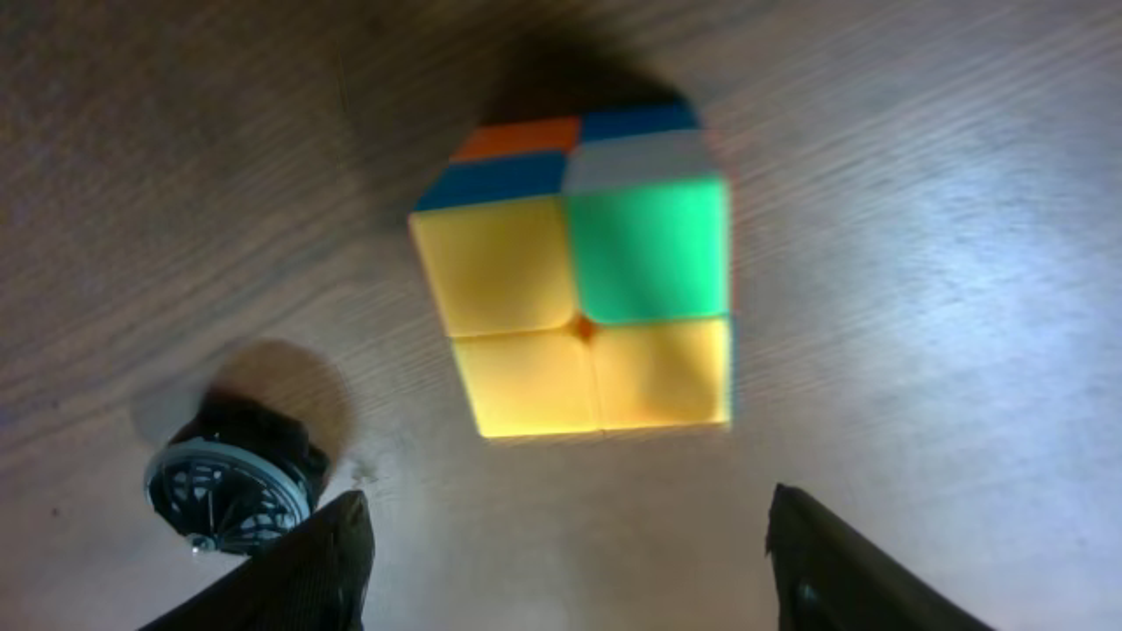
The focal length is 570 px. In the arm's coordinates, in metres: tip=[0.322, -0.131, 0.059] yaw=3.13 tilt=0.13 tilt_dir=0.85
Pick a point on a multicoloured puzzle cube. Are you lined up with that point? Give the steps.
Multicoloured puzzle cube: pixel (570, 218)
Where the gripper would land: (564, 442)
Offset right in the image ≈ 0.000 m
Offset up in the image ≈ 0.046 m
Image right, in the arm's axes = (cos(yaw), sin(yaw)) = (cos(3.13), sin(3.13)) = (-1.000, 0.012)
Image up, in the arm's axes = (-sin(yaw), cos(yaw)) = (-0.012, -1.000)
Move = offset right * image right + offset up * image up = 0.000 * (-1.000, 0.012) + 0.046 * (-0.012, -1.000) = (-0.001, -0.046) m
New position = tip + move = (0.322, -0.131) + (-0.001, -0.046) = (0.321, -0.177) m
Distance to move = sqrt((-0.001)^2 + (-0.046)^2) = 0.046 m
Lined up (within 0.02 m)? 0.046 >= 0.02, so no
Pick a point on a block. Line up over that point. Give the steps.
Block: pixel (663, 361)
Where the gripper would land: (564, 442)
Offset right in the image ≈ 0.017 m
Offset up in the image ≈ 0.020 m
Image right, in the arm's axes = (cos(yaw), sin(yaw)) = (cos(3.13), sin(3.13)) = (-1.000, 0.012)
Image up, in the arm's axes = (-sin(yaw), cos(yaw)) = (-0.012, -1.000)
Move = offset right * image right + offset up * image up = 0.017 * (-1.000, 0.012) + 0.020 * (-0.012, -1.000) = (-0.017, -0.020) m
New position = tip + move = (0.322, -0.131) + (-0.017, -0.020) = (0.305, -0.151) m
Distance to move = sqrt((-0.017)^2 + (-0.020)^2) = 0.026 m
Lined up before the move (within 0.02 m)? 0.026 >= 0.02, so no
